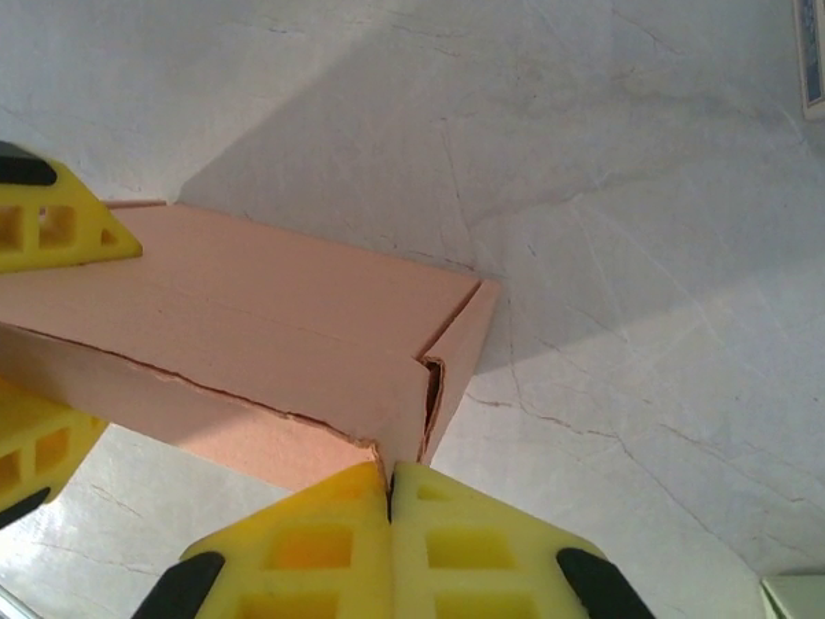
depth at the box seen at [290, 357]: 4 in
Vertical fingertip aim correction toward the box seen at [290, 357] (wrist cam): up
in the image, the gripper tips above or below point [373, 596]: above
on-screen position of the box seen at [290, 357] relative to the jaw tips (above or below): above
